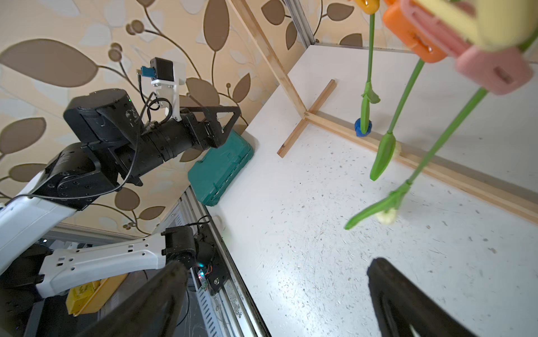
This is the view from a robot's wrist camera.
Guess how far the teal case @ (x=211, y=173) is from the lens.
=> roughly 65.5 centimetres
